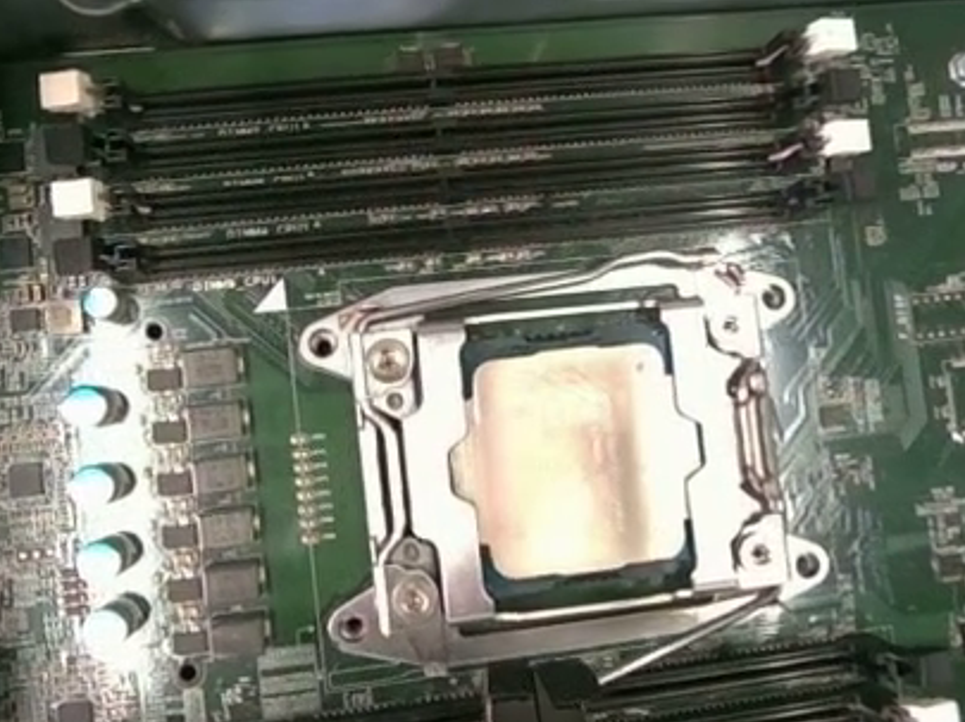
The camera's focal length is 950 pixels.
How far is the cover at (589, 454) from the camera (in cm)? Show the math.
Physical span: about 8.2 cm
Opposite edges: (365, 483), (770, 432)
Apparent span = sqrt((770 - 365)^2 + (483 - 432)^2) = 408 px
Depth = focal length * physical span / apparent span = 950 * 8.2 / 408 = 19.1 cm
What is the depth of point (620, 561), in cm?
18.5
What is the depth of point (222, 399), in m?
0.18
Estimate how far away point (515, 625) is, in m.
0.19
